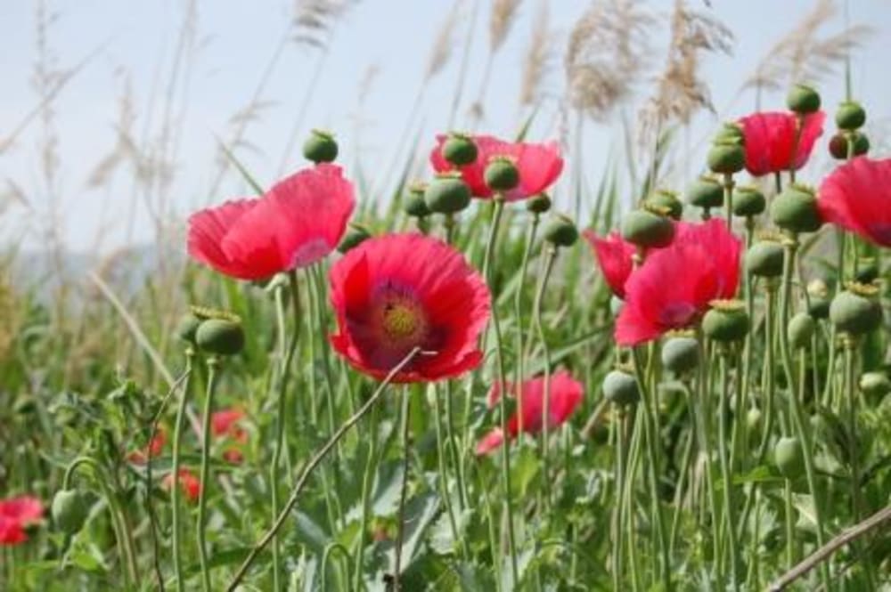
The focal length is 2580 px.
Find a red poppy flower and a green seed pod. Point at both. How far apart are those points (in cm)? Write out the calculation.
Red poppy flower: at (275, 226), depth: about 153.2 cm
Green seed pod: at (856, 310), depth: about 153.0 cm
Gap in the image plane: about 34.8 cm
Depth gap = 153.2 - 153.0 = 0.2 cm
Total distance = sqrt(gap in the image plane^2 + depth gap^2) = sqrt(34.8^2 + 0.2^2) = 34.8 cm
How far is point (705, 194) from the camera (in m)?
1.806
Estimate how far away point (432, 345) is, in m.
1.566
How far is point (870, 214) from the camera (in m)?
1.595
